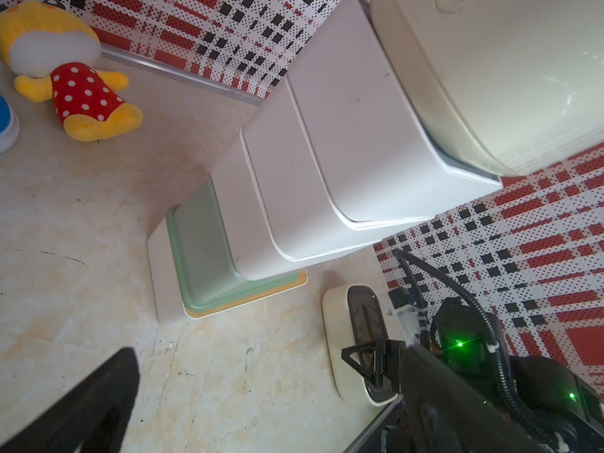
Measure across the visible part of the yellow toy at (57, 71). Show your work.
Physical span ≈ 12.2 cm
Edge pixels: (24, 96), (99, 41)
Apparent span = √((99 − 24)² + (96 − 41)²) = 93 px
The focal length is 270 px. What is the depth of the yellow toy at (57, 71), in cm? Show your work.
Distance from the camera = focal length × physical span ÷ apparent span = 270 × 12.2 ÷ 93 = 35.4 cm
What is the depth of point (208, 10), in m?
0.526
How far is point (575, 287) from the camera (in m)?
0.549
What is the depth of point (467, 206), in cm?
68.2
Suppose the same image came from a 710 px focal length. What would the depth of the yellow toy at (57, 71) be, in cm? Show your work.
Distance from the camera = focal length × physical span ÷ apparent span = 710 × 12.2 ÷ 93 = 93.1 cm
